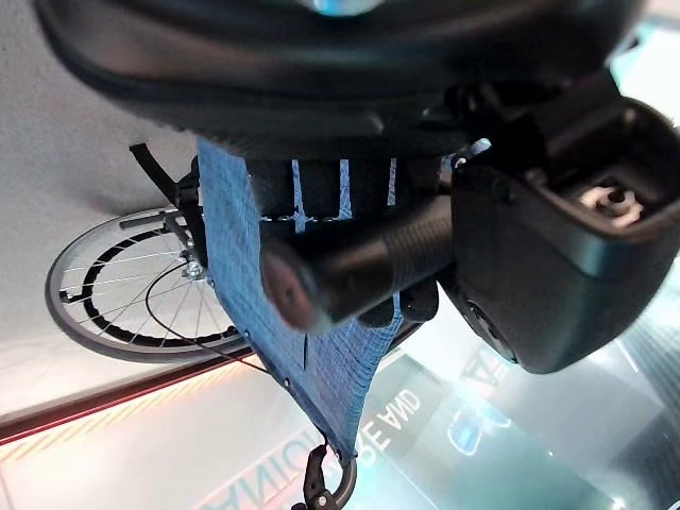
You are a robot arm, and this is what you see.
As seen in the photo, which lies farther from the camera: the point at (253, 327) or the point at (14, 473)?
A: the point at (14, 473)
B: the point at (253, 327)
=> A
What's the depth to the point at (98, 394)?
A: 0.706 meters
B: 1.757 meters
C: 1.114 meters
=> C
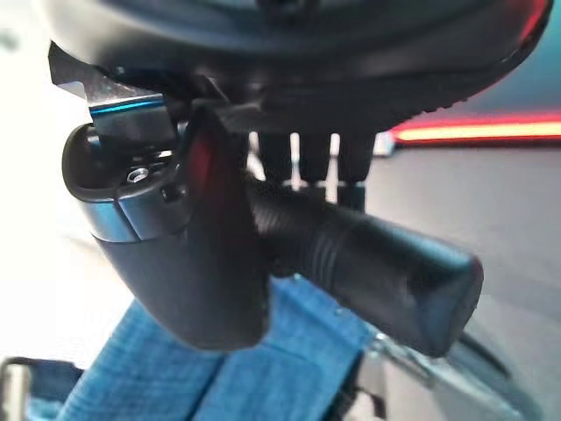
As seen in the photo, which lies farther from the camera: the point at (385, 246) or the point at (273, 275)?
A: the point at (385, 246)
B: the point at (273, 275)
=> B
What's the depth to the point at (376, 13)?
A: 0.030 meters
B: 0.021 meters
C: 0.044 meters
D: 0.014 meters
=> C
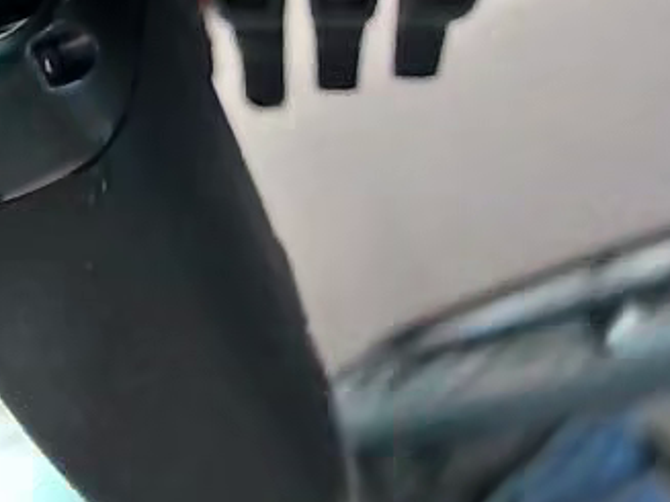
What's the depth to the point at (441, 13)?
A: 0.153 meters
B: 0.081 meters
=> A
